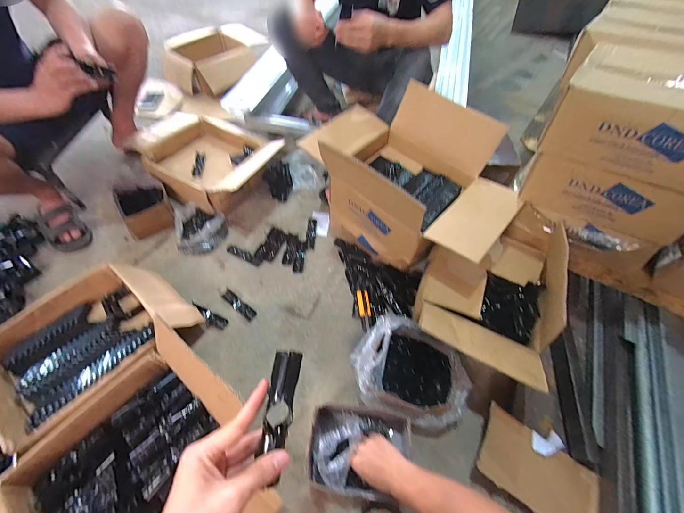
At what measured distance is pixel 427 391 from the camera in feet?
2.38

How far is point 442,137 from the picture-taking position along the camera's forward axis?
85.3 cm

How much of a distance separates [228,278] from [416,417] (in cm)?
64.0

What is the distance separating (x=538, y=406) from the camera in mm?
736

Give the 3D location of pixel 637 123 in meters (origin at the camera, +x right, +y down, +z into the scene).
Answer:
(0.507, -0.228, 0.523)

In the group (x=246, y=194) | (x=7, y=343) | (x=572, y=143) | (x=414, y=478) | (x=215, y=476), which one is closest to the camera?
(x=215, y=476)

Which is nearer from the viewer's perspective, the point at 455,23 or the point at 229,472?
the point at 229,472

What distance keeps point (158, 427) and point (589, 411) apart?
36.56 inches

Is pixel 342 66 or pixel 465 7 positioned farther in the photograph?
pixel 465 7

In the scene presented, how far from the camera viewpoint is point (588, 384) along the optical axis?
29.46 inches

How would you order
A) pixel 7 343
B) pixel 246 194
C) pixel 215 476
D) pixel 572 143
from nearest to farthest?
pixel 215 476, pixel 572 143, pixel 7 343, pixel 246 194

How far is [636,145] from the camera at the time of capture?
1.796 feet

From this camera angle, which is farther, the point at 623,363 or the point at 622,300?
the point at 622,300

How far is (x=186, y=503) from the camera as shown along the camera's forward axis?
0.25 m

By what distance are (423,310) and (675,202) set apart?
537mm

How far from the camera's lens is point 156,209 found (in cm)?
101.4

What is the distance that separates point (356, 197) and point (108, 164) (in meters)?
1.06

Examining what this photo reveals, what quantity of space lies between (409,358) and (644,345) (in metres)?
0.60

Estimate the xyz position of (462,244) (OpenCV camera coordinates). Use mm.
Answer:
(279, -29, 704)

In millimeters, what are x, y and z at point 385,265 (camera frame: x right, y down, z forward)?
(133, 28, 938)

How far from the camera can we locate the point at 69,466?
1.943 feet

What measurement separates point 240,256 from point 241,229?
0.384 ft

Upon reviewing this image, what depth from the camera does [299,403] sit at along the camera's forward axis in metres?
0.75
